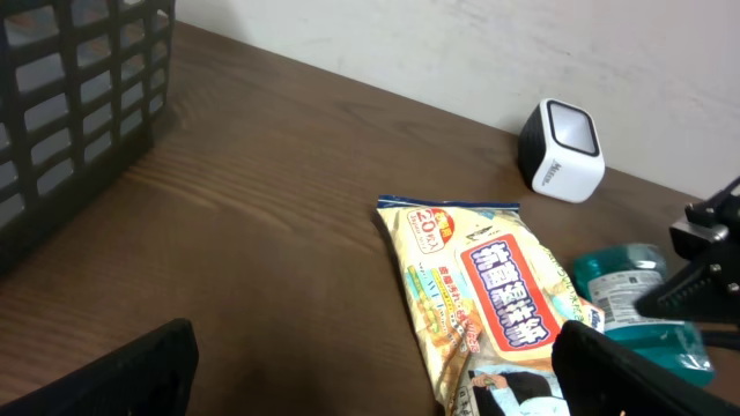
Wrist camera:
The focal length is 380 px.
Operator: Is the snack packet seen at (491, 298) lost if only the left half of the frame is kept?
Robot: yes
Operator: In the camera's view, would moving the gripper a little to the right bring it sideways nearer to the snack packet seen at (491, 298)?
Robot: yes
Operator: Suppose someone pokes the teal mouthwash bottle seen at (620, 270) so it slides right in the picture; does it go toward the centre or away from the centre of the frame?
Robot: away from the centre
